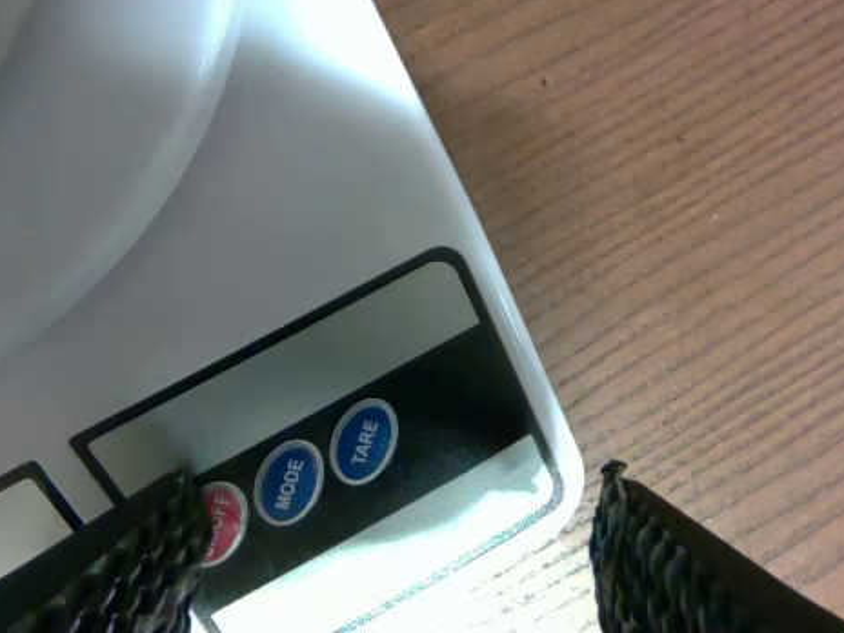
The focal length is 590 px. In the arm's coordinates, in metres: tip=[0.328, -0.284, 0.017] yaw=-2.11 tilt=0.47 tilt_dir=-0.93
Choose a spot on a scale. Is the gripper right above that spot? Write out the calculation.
Scale: pixel (159, 275)
Where the gripper would land: (390, 499)
Gap right in the image ~ -0.036 m
Gap up in the image ~ 0.038 m
Image right, in the arm's axes = (cos(yaw), sin(yaw)) = (cos(-2.11), sin(-2.11)) = (-0.513, -0.858)
Image up, in the arm's axes = (-sin(yaw), cos(yaw)) = (0.858, -0.513)
Move = gap right * image right + gap up * image up = -0.036 * (-0.513, -0.858) + 0.038 * (0.858, -0.513) = (0.051, 0.011) m
New position = tip + move = (0.328, -0.284) + (0.051, 0.011) = (0.379, -0.273) m
Length of the move = sqrt(0.051**2 + 0.011**2) = 0.052 m
Lined up (within 0.02 m)? 0.052 >= 0.02, so no
